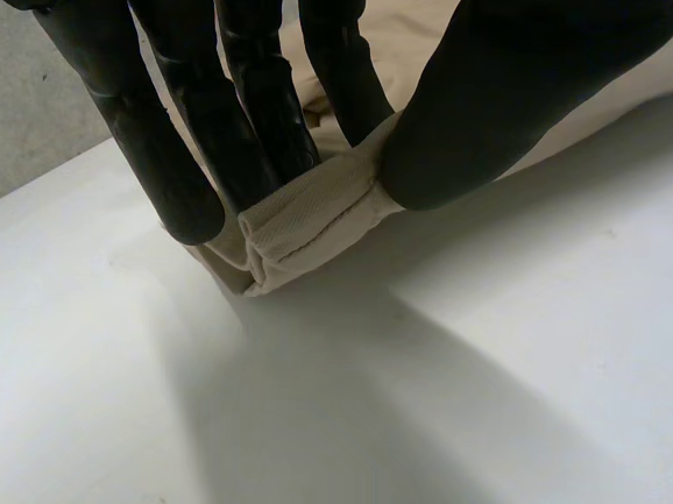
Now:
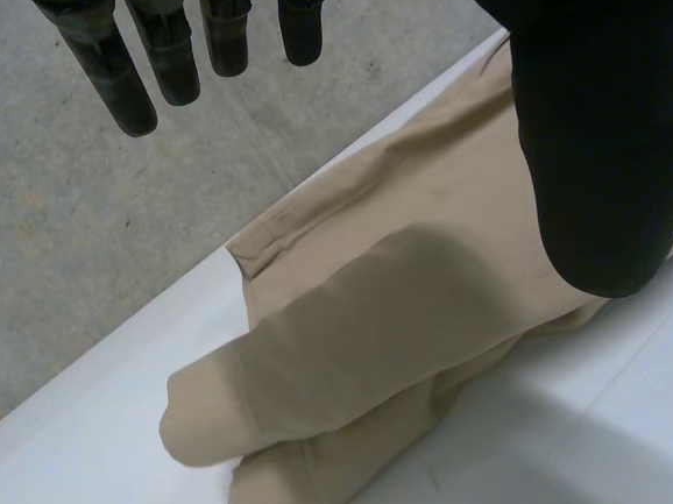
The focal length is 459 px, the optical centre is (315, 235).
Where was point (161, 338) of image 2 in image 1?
[78, 191]
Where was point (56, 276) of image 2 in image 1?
out of view
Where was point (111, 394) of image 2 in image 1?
[24, 234]
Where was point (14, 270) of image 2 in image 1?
out of view
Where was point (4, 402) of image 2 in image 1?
out of view
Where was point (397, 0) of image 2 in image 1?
out of view
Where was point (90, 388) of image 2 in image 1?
out of view
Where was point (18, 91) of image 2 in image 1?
out of view
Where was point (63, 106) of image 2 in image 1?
out of view
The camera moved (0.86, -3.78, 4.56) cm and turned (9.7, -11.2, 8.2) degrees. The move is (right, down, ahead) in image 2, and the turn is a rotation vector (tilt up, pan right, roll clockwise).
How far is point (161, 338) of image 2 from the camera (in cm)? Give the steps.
Match in image 1: (78, 191)
Lens distortion: small
With the camera's turn undone = (78, 191) rotated by (-9.7, 11.2, -8.2) degrees = (184, 295)
Parallax in y = 295 − 338 = -43 px
Pixels from centre = 295 − 235 = 60 px
Depth = (focal length × move down − pixels from centre × move ahead) / parallax = (459 × (-3.78) − 60 × 4.56) / (-43) = (-1735.02 − 273.6) / (-43) = -2008.62 / (-43) = 46.7 cm
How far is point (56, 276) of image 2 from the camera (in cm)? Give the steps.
Match in image 1: out of view, so can't triangulate
Depth by eye ≈ 57.3 cm
